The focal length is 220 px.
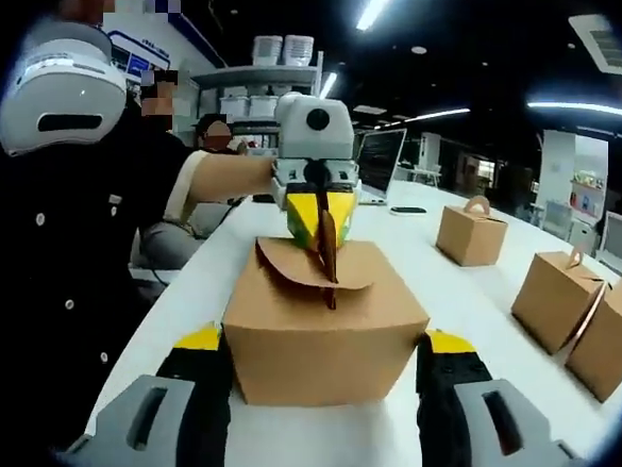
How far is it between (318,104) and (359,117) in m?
6.185

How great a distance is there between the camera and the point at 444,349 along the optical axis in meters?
0.077

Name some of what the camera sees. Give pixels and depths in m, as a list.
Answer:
- laptop (381, 167): 0.745 m
- white counter (489, 333): 0.165 m
- paper box (324, 328): 0.089 m

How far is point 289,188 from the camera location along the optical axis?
0.170 m

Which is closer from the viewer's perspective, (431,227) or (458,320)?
(458,320)

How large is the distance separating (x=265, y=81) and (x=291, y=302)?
2.847 meters

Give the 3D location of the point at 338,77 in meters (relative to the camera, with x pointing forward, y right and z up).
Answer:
(3.742, 0.520, 3.174)

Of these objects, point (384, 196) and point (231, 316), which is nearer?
point (231, 316)

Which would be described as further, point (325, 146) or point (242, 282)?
point (325, 146)

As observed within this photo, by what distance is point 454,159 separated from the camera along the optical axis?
442.9 centimetres

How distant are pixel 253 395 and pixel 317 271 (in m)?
0.088

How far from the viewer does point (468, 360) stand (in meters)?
0.065

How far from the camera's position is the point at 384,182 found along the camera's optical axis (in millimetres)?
706

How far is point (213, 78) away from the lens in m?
1.920

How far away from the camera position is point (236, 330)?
82mm

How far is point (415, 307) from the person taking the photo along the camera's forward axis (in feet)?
0.330

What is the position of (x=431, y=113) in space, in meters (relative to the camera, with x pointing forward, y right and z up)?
(4.288, 2.864, 2.902)

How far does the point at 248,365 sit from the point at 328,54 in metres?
4.105
